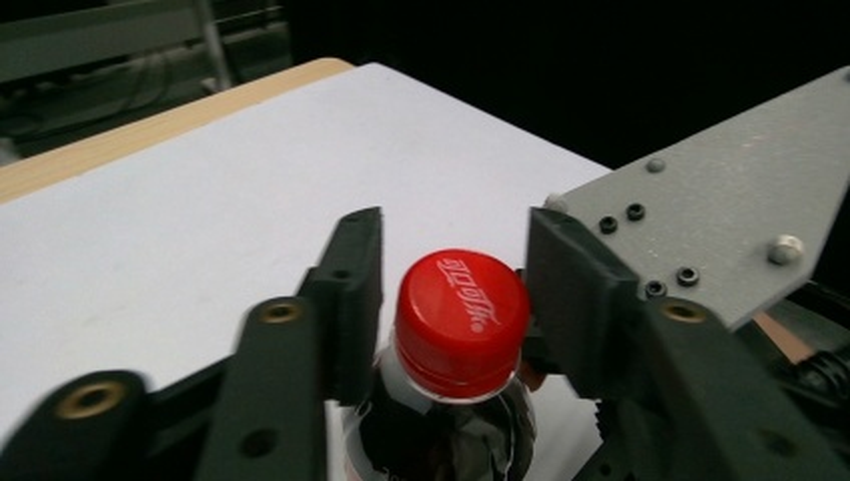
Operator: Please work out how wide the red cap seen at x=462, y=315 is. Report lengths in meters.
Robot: 0.027m.
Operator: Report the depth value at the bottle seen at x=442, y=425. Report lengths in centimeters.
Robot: 10.3cm.
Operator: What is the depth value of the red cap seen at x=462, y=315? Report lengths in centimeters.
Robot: 9.0cm.
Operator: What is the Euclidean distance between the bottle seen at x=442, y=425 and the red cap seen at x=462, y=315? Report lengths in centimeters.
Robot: 3.1cm.
